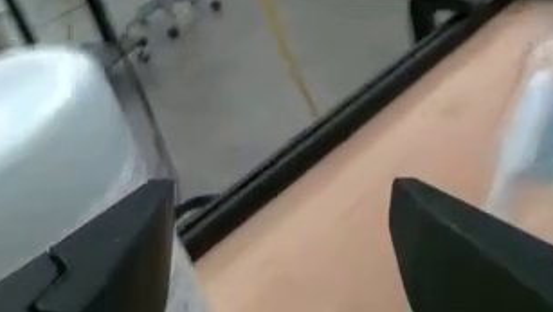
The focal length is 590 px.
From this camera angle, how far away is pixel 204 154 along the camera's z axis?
88.51 inches

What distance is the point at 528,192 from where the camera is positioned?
1.262 ft

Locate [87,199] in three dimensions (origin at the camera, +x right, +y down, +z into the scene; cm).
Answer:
(-5.0, 1.1, 15.3)

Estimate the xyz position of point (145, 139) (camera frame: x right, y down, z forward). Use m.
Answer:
(-0.570, -0.071, 2.485)

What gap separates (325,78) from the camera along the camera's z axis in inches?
97.87

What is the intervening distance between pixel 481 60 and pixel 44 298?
1.728 feet

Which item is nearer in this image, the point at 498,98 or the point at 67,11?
the point at 498,98

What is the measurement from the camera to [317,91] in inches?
94.63

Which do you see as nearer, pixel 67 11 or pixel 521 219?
pixel 521 219

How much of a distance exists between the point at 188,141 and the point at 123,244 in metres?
2.318

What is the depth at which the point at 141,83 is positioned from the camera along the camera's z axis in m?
3.015

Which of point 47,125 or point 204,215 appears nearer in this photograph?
point 47,125

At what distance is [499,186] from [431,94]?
0.448ft

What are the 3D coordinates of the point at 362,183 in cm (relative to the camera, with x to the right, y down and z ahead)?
(6.2, 1.9, 43.8)

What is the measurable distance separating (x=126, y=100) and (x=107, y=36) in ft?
2.248

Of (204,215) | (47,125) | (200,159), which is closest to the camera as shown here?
(47,125)

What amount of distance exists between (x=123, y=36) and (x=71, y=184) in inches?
137.29

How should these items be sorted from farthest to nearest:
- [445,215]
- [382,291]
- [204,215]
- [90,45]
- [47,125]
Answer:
[90,45] > [204,215] > [382,291] > [47,125] > [445,215]

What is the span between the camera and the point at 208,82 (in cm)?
279.2

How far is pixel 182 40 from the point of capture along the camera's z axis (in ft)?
11.116

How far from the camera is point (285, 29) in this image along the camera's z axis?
306.2 cm

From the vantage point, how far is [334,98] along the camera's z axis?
230.2 centimetres

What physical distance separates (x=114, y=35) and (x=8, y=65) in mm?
3376
